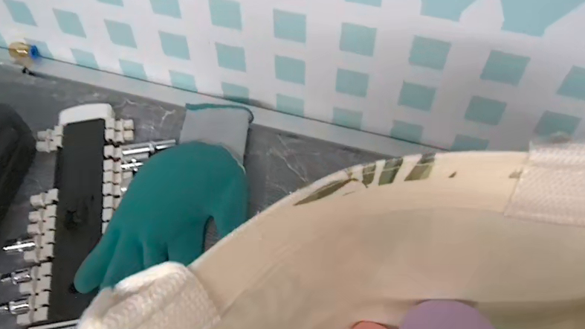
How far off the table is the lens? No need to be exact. around 39 cm
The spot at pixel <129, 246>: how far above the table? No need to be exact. around 3 cm
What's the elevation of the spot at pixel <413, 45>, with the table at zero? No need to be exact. around 10 cm
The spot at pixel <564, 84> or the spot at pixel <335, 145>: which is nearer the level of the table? the spot at pixel <335, 145>
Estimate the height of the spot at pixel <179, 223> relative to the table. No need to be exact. around 2 cm
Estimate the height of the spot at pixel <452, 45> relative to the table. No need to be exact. around 10 cm
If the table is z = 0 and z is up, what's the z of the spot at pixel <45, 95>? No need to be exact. around 0 cm
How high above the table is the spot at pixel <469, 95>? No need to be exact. around 6 cm
